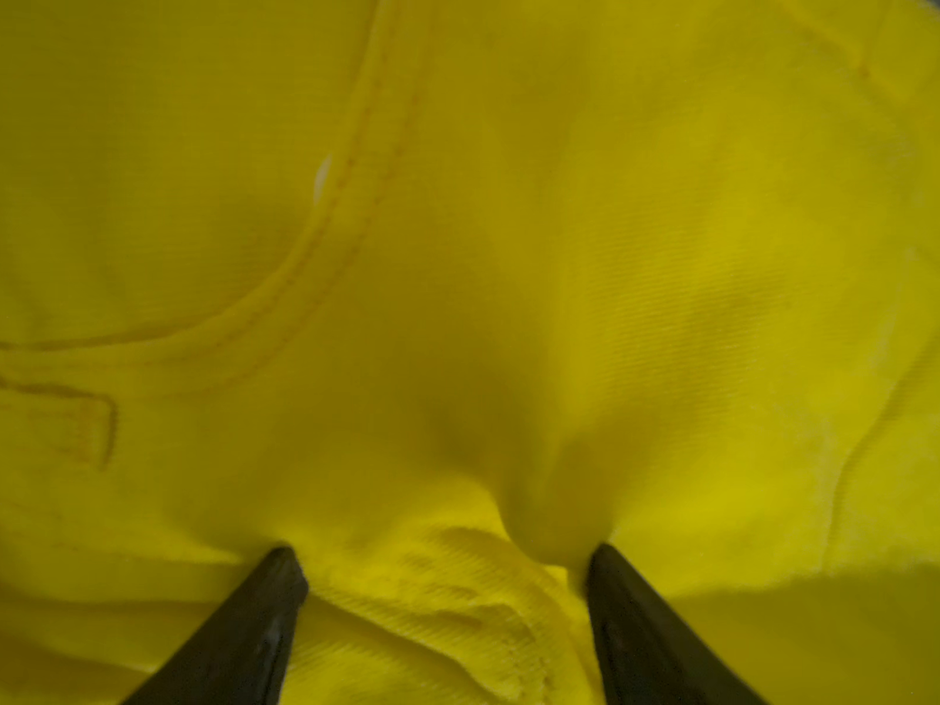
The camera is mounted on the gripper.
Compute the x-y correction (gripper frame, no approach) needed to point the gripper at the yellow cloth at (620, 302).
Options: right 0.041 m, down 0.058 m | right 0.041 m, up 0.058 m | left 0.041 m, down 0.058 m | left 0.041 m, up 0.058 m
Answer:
right 0.041 m, up 0.058 m
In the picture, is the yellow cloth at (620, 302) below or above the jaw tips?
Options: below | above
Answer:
above
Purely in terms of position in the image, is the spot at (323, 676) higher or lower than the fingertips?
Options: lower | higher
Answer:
lower
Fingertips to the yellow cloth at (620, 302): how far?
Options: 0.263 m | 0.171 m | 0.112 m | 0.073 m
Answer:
0.073 m
